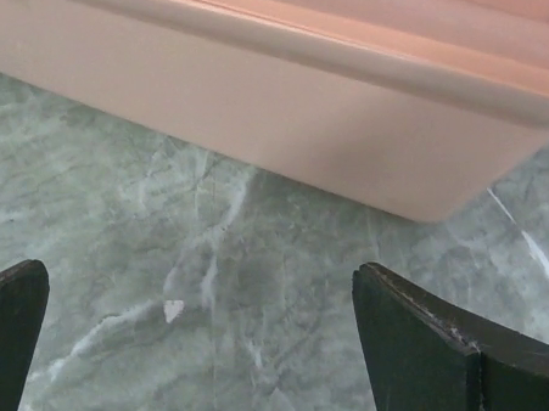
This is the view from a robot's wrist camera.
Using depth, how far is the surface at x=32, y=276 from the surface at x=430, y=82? roughly 11.7cm
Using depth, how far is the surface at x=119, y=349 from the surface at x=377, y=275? roughly 11.2cm
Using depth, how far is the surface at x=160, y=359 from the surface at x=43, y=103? roughly 13.6cm
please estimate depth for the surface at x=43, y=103 roughly 24.4cm
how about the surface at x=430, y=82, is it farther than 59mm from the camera yes
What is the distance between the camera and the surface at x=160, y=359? roughly 19.6cm
